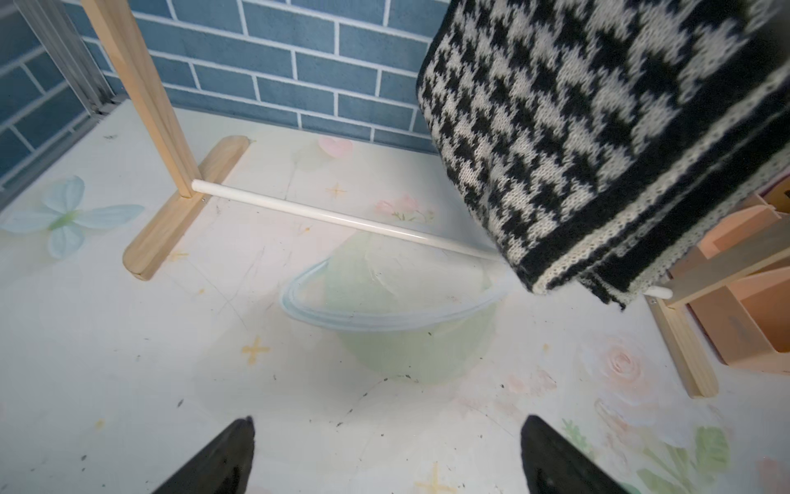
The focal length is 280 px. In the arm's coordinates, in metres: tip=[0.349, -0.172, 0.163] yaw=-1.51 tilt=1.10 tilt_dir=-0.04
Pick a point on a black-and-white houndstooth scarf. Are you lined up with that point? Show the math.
Black-and-white houndstooth scarf: at (607, 115)
Where the gripper would land, going straight down: (349, 453)
Error right in the picture ≈ 0.093 m
Error up in the picture ≈ 0.111 m
Picture right, in the arm's axes = (cos(yaw), sin(yaw)) = (cos(-1.51), sin(-1.51)) = (0.061, -0.998)
Picture up, in the arm's axes = (-sin(yaw), cos(yaw)) = (0.998, 0.061)
Move = error right × picture right + error up × picture up = 0.093 × (0.061, -0.998) + 0.111 × (0.998, 0.061) = (0.116, -0.086) m
New position = tip + move = (0.349, -0.172) + (0.116, -0.086) = (0.465, -0.258) m
Length of the move = √(0.116² + (-0.086)²) = 0.144 m
Lined up (within 0.02 m)? 0.144 ≥ 0.02, so no
